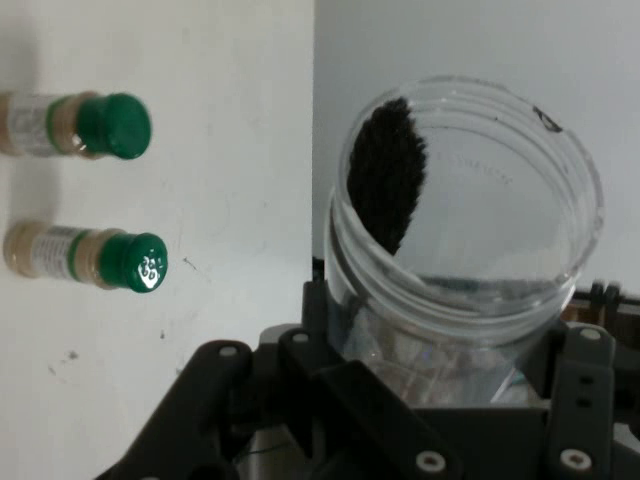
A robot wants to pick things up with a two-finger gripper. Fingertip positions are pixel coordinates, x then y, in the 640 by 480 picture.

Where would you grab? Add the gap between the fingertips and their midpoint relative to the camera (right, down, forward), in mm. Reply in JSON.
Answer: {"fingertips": [[101, 306], [118, 210]], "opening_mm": 59, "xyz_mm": [-129, 12, 374]}

